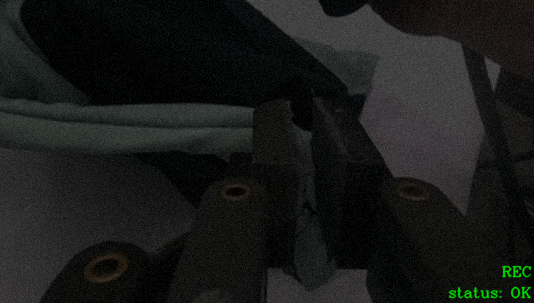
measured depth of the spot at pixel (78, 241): 0.22 metres
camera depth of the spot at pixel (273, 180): 0.08 metres
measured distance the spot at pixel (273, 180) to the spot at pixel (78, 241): 0.19 metres
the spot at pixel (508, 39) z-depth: 0.16 metres
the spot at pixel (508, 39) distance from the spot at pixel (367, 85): 0.17 metres
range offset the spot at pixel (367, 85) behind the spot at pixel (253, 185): 0.26 metres
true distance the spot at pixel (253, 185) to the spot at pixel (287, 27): 0.33 metres
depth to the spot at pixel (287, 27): 0.38 metres
